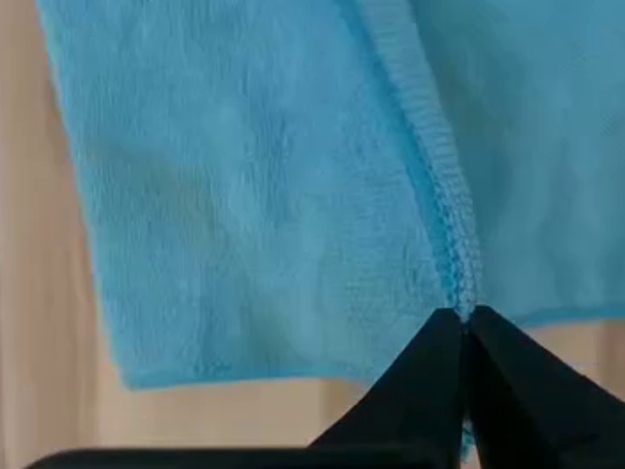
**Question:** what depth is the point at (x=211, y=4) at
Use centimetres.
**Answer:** Somewhere near 17.7 cm.

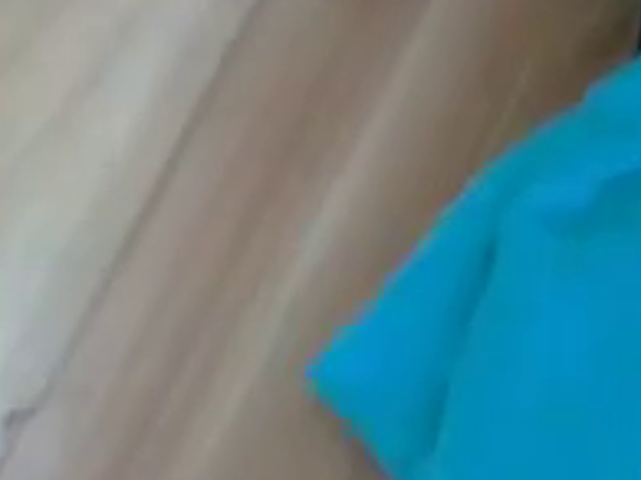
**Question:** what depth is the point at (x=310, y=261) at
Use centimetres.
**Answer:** Somewhere near 22.6 cm.

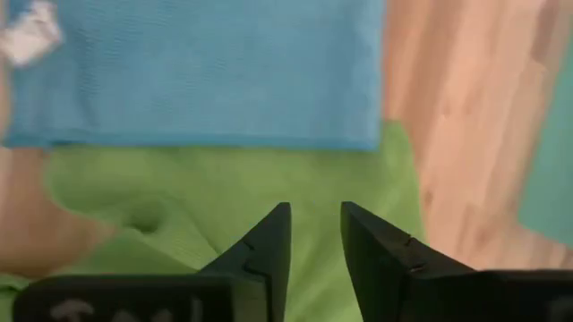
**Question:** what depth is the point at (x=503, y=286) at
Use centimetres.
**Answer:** Somewhere near 3.5 cm.

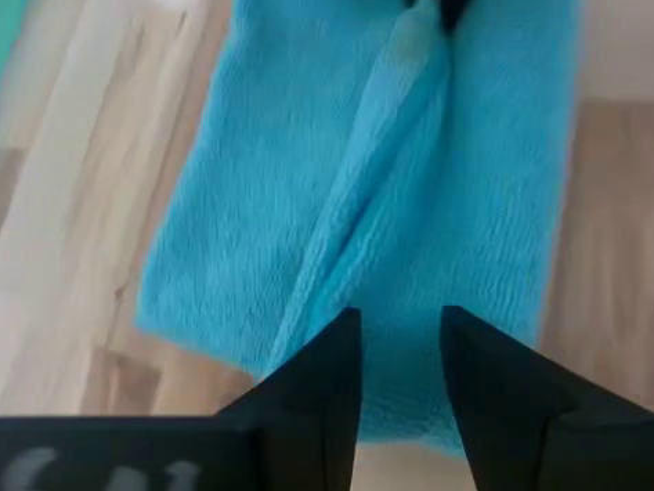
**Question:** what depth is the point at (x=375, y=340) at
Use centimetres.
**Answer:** Somewhere near 11.2 cm.

